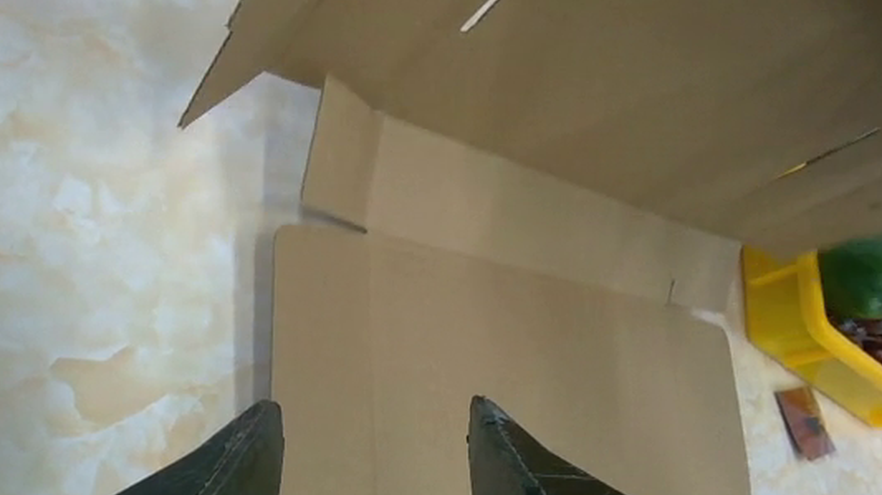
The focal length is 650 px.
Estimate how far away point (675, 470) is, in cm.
42.6
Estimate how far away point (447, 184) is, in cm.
37.0
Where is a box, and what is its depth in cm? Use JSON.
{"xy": [543, 169], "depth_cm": 40.2}
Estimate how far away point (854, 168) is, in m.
0.38
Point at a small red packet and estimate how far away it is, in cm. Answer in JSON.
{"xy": [800, 409], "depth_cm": 54.5}
